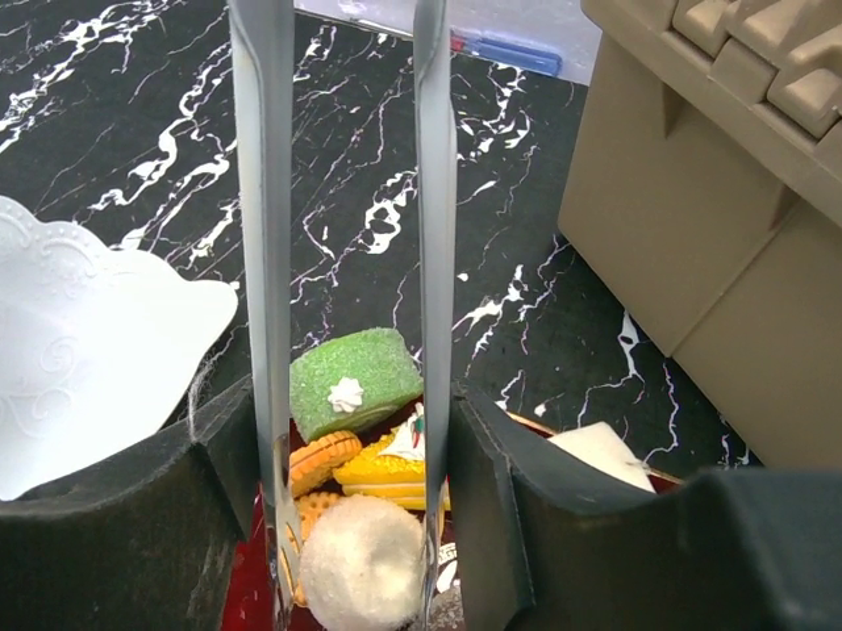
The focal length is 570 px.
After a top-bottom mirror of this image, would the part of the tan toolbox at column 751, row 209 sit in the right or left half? Right
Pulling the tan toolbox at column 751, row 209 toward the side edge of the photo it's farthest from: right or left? Left
